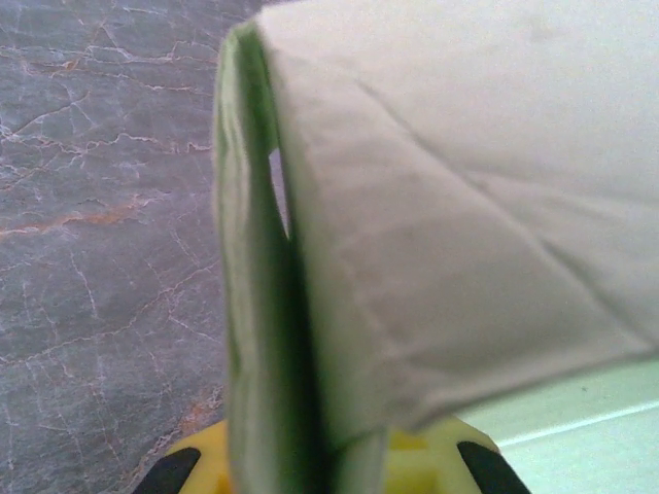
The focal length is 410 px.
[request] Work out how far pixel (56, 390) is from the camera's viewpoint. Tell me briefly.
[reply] The z-distance from the camera to pixel (56, 390) is 15.3 cm.
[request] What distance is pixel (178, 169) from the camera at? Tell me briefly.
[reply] The range from the camera to pixel (178, 169) is 21.7 cm.
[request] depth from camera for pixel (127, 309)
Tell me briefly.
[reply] The estimated depth of pixel (127, 309) from the camera is 17.7 cm.
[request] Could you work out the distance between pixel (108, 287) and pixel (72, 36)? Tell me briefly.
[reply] In the real scene, pixel (108, 287) and pixel (72, 36) are separated by 14.3 cm, point to point.
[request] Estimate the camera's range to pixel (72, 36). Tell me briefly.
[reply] The camera sees pixel (72, 36) at a depth of 21.6 cm.
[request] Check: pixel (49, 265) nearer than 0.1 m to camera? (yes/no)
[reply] No
